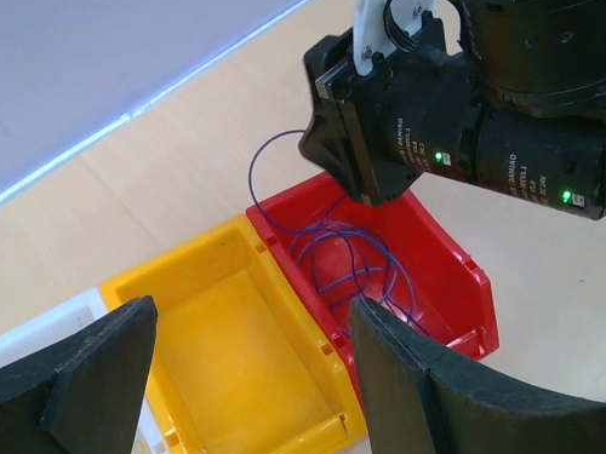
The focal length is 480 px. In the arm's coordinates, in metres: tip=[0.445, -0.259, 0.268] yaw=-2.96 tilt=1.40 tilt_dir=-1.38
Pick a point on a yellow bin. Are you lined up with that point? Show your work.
Yellow bin: pixel (251, 397)
Going straight down, the gripper lands at: (280, 430)
Error right in the picture ~ -0.023 m
Error up in the picture ~ 0.025 m
Picture right, in the arm's axes = (cos(yaw), sin(yaw)) = (cos(-2.96), sin(-2.96)) = (-0.984, -0.181)
Picture up, in the arm's axes = (-sin(yaw), cos(yaw)) = (0.181, -0.984)
Move = error right * picture right + error up * picture up = -0.023 * (-0.984, -0.181) + 0.025 * (0.181, -0.984) = (0.027, -0.020) m
Goal = tip + move = (0.445, -0.259) + (0.027, -0.020) = (0.472, -0.279) m
Distance to move = sqrt(0.027**2 + (-0.020)**2) = 0.034 m
Lined up (within 0.02 m)? 0.034 >= 0.02, so no
